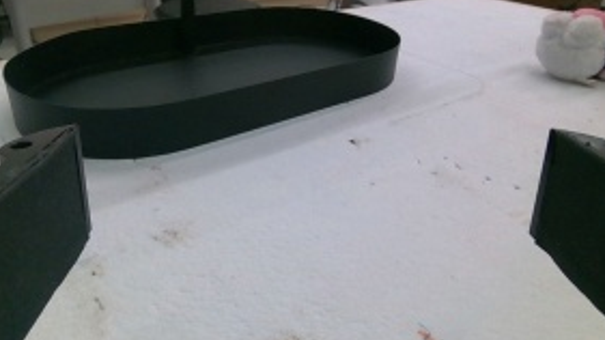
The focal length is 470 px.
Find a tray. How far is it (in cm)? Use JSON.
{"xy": [166, 85], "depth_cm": 34.7}
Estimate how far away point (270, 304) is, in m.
0.168
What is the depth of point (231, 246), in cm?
19.4
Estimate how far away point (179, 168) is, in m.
0.246
